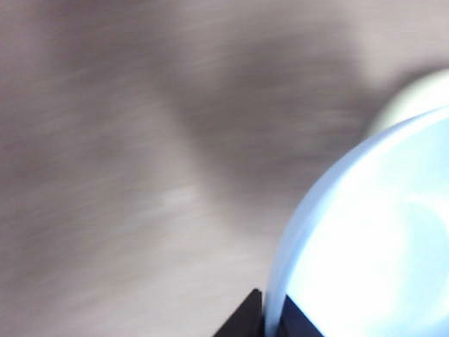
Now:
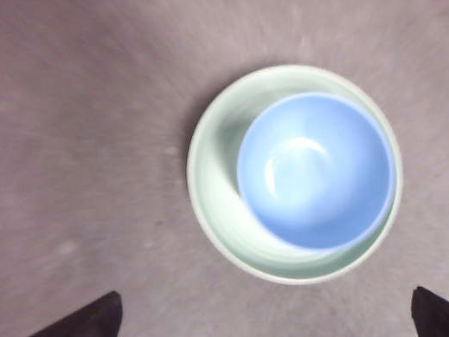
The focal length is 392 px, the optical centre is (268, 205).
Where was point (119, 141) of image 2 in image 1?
[286, 81]
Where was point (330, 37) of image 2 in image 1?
out of view
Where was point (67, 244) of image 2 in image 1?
[180, 186]
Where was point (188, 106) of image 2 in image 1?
[376, 71]
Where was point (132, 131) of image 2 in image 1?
[305, 74]
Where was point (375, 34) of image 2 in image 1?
out of view
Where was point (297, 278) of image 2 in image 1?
hidden
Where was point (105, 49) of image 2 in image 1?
out of view
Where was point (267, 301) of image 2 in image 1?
out of view
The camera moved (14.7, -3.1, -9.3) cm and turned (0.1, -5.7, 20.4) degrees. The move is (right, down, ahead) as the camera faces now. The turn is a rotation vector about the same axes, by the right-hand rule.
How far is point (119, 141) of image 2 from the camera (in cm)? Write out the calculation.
Match in image 1: (286, 81)
Lens distortion: small
Corrected for the turn = (286, 81) rotated by (-0.1, 5.7, -20.4) degrees = (280, 76)
Disparity in x = 280 - 119 = 161 px
Pixels from centre = 280 - 268 = 12 px
Depth = (focal length * move right - pixels from centre * move ahead) / disparity = (392 * 14.7 - 12 * (-9.3)) / 161 = (5762.4 - (-111.6)) / 161 = 5874 / 161 = 36.5 cm
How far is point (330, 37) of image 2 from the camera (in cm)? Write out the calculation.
Match in image 1: out of view, so can't triangulate
Depth ~ 41.0 cm
